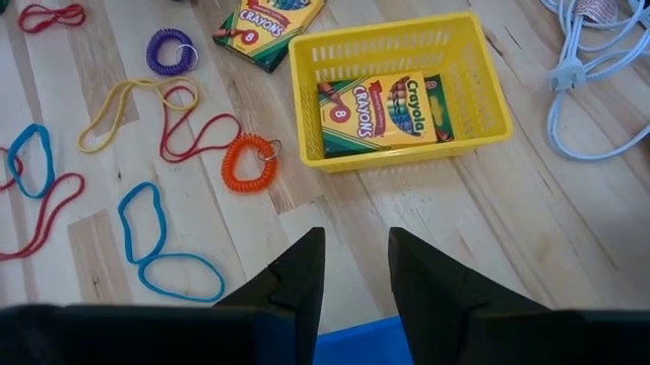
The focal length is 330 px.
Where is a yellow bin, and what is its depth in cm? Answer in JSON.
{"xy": [434, 45], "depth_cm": 28.3}
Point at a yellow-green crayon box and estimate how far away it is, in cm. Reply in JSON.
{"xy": [376, 111], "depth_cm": 29.1}
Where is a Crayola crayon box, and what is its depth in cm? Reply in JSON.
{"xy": [258, 30], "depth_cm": 32.6}
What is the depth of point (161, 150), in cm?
30.8
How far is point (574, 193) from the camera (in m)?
0.28
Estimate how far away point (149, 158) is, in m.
0.31
